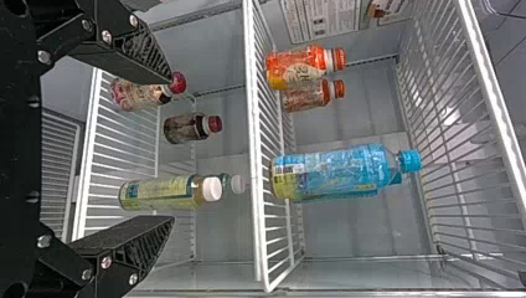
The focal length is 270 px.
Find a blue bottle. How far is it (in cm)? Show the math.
Position in the image: (345, 173)
Edge pixels: (272, 180), (420, 164)
Size in the image = sqrt((420 - 272)**2 + (180 - 164)**2) = 149 px
Physical size ~ 20.4 cm
Distance = focal length * physical size / size in the image = 270 * 20.4 / 149 = 37.0 cm
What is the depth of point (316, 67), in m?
0.432
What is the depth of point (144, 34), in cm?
15.1
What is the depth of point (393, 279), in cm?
37.6
